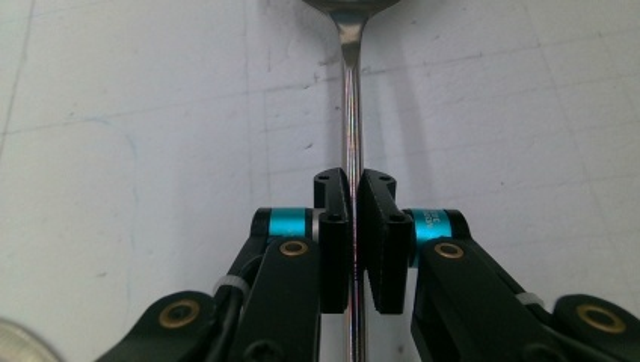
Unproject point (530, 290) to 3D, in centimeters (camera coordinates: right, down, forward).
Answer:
(7.4, 3.8, 11.4)

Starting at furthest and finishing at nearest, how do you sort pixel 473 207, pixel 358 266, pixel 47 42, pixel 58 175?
1. pixel 47 42
2. pixel 58 175
3. pixel 473 207
4. pixel 358 266

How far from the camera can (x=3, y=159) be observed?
0.523 feet

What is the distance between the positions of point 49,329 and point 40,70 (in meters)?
0.135

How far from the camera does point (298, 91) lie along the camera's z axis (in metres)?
0.150

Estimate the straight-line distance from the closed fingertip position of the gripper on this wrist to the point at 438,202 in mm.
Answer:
39

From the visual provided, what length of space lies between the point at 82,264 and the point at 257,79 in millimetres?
110

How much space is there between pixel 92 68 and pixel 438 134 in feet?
0.580

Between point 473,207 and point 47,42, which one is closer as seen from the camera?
point 473,207

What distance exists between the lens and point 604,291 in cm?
11.1

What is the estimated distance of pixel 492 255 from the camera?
0.390 feet

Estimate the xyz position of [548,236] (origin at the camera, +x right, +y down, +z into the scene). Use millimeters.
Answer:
(83, 20, 119)

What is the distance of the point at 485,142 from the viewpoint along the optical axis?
131 mm

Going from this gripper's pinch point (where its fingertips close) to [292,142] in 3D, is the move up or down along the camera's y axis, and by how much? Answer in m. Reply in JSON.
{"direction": "up", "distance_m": 0.024}

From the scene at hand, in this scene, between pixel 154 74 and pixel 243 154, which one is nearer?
pixel 243 154

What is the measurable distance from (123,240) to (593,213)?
0.185 meters

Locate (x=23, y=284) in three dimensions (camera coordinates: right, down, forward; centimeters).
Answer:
(-12.5, 4.3, 13.7)

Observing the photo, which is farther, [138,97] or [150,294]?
[138,97]

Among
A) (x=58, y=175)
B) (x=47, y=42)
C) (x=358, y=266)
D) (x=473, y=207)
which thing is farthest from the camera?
(x=47, y=42)

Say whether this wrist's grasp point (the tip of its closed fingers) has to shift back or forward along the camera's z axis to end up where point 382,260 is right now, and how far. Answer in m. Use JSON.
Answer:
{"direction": "back", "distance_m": 0.038}

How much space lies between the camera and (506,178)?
126 millimetres

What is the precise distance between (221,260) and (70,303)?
6.5 cm

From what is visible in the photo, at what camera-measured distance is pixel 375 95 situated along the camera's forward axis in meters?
0.144

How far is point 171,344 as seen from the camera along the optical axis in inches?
1.90

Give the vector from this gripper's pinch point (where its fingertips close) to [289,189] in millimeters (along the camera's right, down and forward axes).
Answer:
(-22, -4, 22)

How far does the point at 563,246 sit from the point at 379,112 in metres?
0.085

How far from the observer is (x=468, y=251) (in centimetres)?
6.8
